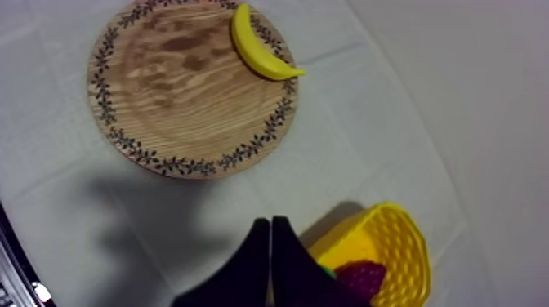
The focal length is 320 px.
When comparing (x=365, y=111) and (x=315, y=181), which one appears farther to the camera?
(x=365, y=111)

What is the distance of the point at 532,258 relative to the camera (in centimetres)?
50.5

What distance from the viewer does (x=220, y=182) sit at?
40.6cm

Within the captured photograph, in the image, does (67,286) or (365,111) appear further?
(365,111)

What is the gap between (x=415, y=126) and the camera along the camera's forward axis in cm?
57.9

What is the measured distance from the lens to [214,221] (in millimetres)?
391

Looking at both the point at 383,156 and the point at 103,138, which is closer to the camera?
the point at 103,138

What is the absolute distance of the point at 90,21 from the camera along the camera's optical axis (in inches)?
14.60

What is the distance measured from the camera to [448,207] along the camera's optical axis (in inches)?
22.71

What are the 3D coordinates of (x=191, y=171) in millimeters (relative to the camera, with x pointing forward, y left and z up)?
(382, 113, -20)

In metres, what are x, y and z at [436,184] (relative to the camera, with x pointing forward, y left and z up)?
(0.573, -0.302, -0.058)

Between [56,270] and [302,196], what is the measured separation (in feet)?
1.144

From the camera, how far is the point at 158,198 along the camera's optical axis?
1.210 ft

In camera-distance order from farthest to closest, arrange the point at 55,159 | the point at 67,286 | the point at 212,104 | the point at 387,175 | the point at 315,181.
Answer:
the point at 387,175 → the point at 315,181 → the point at 212,104 → the point at 55,159 → the point at 67,286

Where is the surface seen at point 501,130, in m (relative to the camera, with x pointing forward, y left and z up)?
(0.479, -0.397, 0.045)

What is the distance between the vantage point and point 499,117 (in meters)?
0.473

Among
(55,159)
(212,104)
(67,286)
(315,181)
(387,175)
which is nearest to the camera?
(67,286)

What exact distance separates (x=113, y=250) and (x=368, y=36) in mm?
569

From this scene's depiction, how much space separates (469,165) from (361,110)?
257 millimetres

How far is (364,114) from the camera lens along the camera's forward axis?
530 millimetres

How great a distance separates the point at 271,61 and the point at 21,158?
1.207 feet

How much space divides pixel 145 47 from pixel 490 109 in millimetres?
577

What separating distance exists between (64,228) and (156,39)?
0.285 metres
